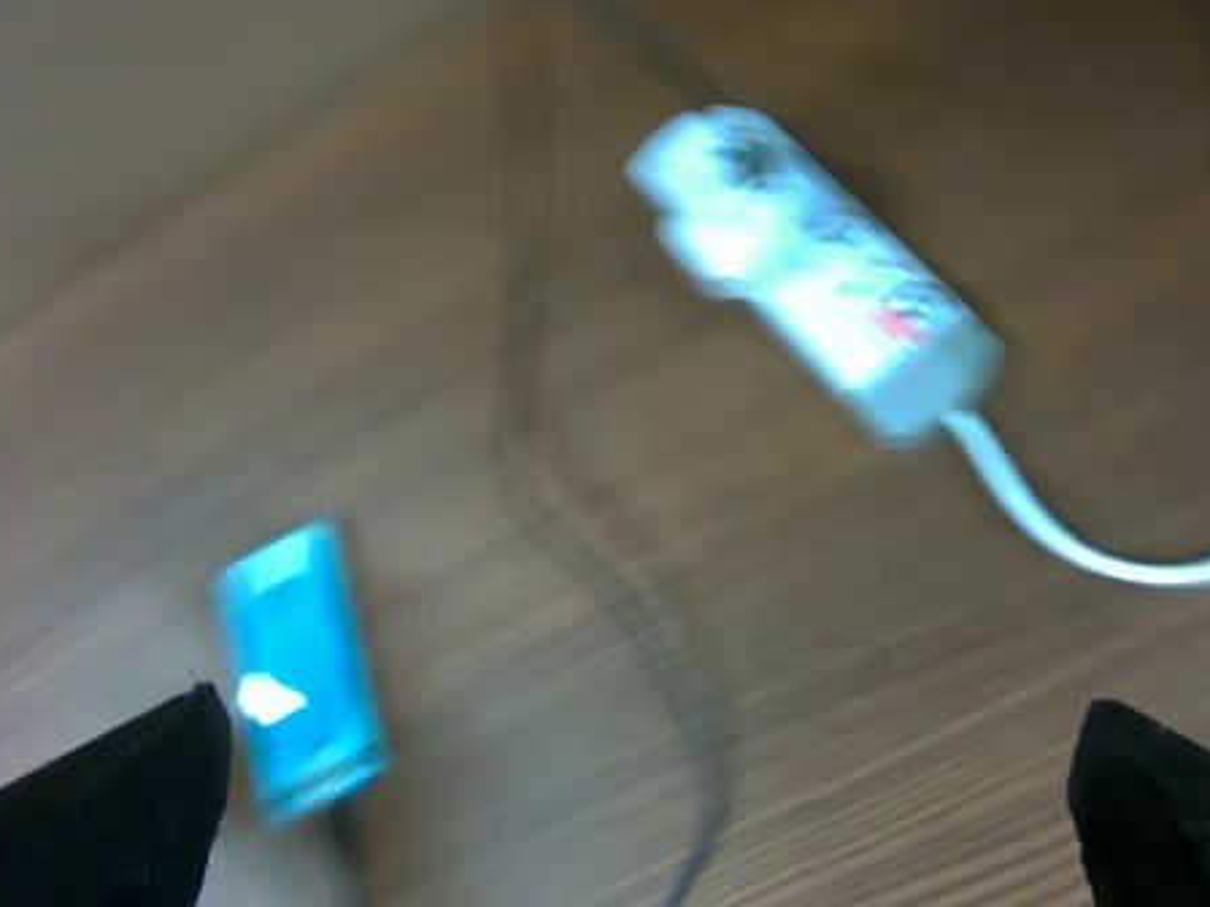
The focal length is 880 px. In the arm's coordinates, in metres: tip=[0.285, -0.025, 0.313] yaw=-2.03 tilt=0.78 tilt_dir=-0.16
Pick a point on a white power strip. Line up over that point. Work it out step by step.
White power strip: at (776, 241)
Where the gripper would land: (850, 707)
Offset right in the picture ≈ -0.018 m
Offset up in the picture ≈ 0.208 m
Picture right, in the arm's axes = (cos(yaw), sin(yaw)) = (cos(-2.03), sin(-2.03)) = (-0.443, -0.896)
Picture up, in the arm's axes = (-sin(yaw), cos(yaw)) = (0.896, -0.443)
Move = offset right × picture right + offset up × picture up = -0.018 × (-0.443, -0.896) + 0.208 × (0.896, -0.443) = (0.194, -0.076) m
New position = tip + move = (0.285, -0.025) + (0.194, -0.076) = (0.479, -0.101) m
Distance to move = √(0.194² + (-0.076)²) = 0.208 m
Lined up before the move (within 0.02 m)? 0.208 ≥ 0.02, so no
